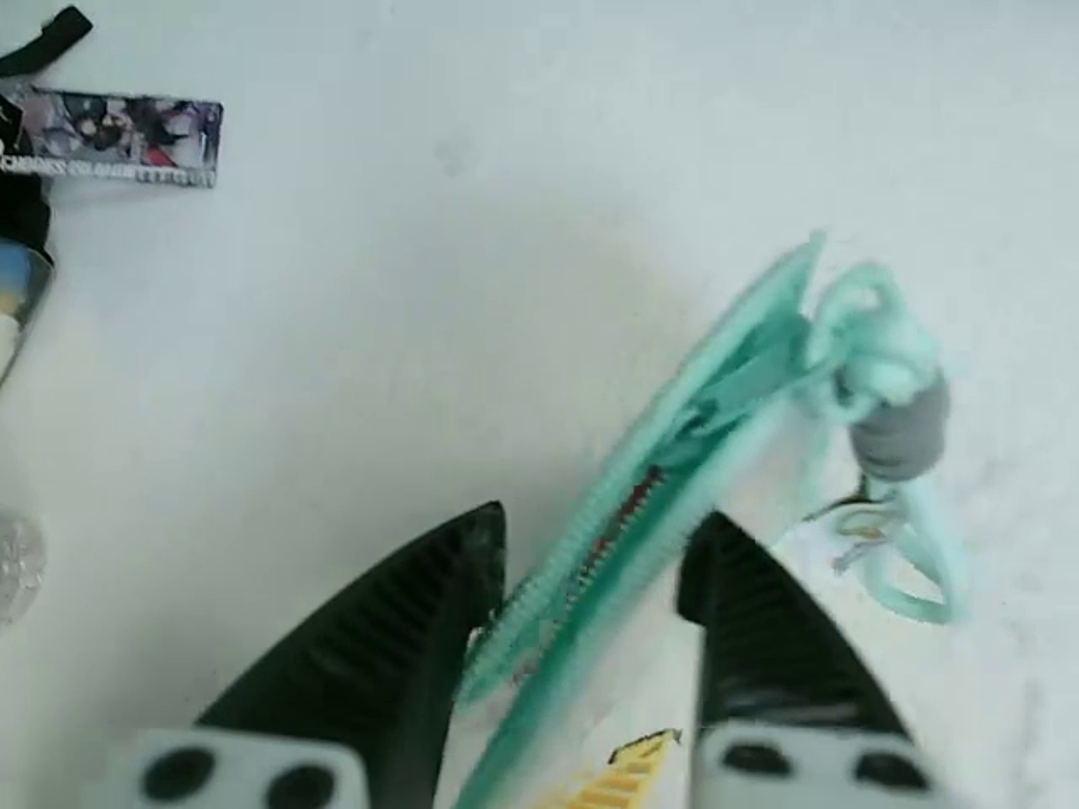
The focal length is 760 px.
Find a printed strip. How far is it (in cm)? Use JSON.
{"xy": [112, 135], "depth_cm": 38.5}
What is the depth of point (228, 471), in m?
0.357
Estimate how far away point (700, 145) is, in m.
0.332
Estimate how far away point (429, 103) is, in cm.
36.8
